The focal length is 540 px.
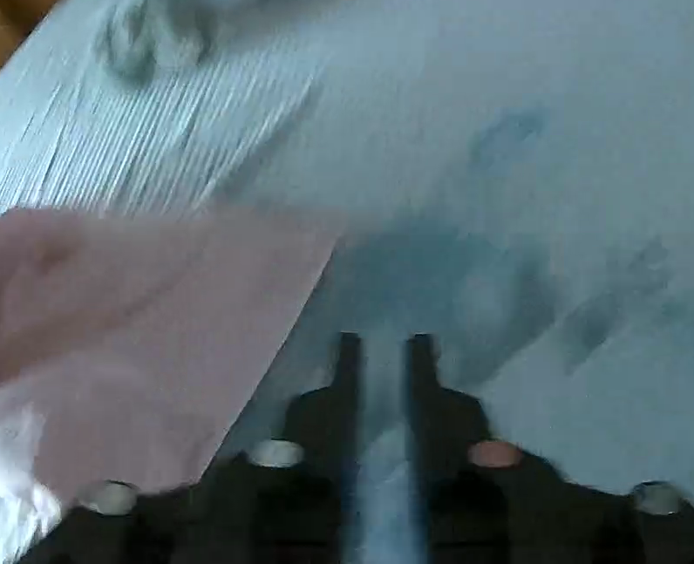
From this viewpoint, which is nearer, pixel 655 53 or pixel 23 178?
pixel 655 53

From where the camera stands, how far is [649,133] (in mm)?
246

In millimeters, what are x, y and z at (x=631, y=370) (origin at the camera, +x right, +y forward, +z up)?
(122, 207, -41)

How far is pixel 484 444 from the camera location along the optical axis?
0.281 ft

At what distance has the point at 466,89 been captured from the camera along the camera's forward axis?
11.98 inches

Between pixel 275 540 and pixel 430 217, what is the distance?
0.218 meters

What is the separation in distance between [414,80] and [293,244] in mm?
132

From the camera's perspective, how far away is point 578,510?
6.9cm

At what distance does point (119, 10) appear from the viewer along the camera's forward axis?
0.403 meters

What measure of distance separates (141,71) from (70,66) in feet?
0.542

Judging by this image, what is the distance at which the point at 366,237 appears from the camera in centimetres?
28.5

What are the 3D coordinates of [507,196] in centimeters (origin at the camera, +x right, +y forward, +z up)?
(8.2, 26.4, 4.3)

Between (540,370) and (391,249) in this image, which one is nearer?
(540,370)

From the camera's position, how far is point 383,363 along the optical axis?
0.825 feet

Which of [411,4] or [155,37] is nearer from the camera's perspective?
[411,4]

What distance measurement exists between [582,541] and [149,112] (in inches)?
17.32

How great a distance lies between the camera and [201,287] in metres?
0.289
